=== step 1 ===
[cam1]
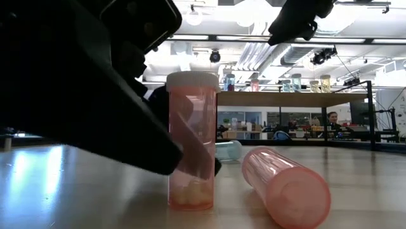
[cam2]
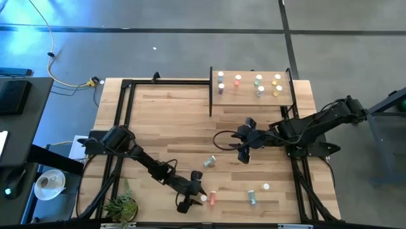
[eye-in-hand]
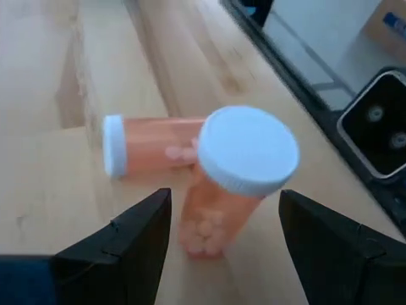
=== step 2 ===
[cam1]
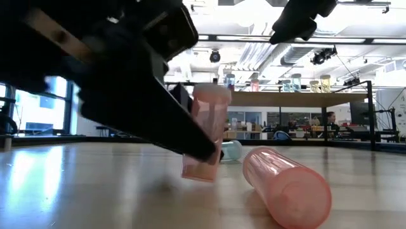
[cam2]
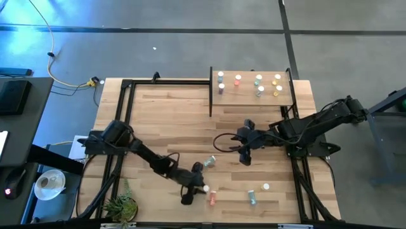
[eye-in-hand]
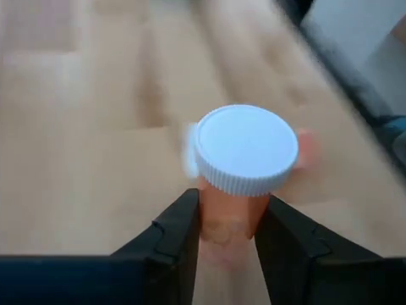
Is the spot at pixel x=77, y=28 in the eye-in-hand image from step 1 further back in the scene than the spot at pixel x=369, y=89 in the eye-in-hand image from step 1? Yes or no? Yes
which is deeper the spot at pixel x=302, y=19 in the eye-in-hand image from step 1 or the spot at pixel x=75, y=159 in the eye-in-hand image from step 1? spot at pixel x=302, y=19 in the eye-in-hand image from step 1
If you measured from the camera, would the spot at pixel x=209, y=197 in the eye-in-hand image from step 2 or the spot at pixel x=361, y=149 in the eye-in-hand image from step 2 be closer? spot at pixel x=209, y=197 in the eye-in-hand image from step 2
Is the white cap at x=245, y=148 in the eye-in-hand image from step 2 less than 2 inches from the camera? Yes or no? No
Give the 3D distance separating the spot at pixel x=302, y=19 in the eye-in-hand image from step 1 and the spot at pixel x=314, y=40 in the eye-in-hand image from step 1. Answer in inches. 12.6
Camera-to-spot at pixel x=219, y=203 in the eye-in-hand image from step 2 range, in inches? 3.2
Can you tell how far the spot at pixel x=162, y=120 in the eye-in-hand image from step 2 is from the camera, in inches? 6.1
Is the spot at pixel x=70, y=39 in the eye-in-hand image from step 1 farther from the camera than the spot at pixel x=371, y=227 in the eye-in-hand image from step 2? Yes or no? Yes
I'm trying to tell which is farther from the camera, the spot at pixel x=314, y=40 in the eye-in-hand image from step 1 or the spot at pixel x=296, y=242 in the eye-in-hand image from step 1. spot at pixel x=314, y=40 in the eye-in-hand image from step 1
